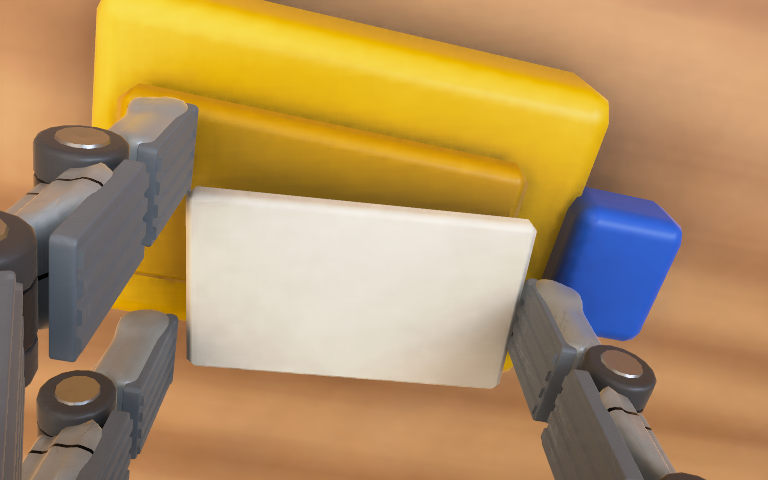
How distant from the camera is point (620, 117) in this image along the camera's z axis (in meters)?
0.203

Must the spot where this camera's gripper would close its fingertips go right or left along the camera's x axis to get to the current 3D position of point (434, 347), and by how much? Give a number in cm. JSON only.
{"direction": "right", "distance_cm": 1.9}

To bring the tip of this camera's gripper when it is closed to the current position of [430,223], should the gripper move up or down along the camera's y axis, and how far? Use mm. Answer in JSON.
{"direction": "up", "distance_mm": 22}

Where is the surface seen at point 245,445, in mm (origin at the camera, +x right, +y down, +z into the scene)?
(-52, 76, 255)

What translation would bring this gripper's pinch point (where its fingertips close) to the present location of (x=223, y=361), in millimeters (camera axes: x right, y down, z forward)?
(-33, 12, 17)

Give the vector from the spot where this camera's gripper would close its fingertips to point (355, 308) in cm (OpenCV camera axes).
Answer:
(0.0, -0.2, 1.1)

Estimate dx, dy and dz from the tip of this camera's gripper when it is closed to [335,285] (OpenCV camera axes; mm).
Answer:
(-5, -7, 8)

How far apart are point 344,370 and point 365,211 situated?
0.043m

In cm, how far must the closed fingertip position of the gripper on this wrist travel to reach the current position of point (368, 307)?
1.2

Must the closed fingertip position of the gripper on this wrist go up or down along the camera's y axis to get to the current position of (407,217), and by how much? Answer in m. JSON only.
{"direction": "up", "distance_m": 0.023}

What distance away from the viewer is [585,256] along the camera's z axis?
0.177 meters

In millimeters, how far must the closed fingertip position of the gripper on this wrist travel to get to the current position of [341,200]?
31

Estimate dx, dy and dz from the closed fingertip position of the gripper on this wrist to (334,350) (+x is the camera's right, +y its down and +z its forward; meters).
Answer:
(-0.006, 0.009, 0.016)

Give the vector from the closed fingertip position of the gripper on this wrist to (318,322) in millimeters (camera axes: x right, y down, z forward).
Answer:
(-9, 2, 13)

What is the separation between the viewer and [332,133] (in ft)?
0.532

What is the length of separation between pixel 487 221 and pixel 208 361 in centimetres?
7.6

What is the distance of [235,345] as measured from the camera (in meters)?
0.168

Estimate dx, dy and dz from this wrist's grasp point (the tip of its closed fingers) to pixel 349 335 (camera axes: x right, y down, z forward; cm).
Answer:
(-0.2, 0.5, 1.5)

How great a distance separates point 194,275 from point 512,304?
2.97 inches

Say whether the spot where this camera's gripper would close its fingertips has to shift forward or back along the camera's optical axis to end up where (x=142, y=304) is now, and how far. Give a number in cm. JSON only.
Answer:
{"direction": "forward", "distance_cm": 3.7}
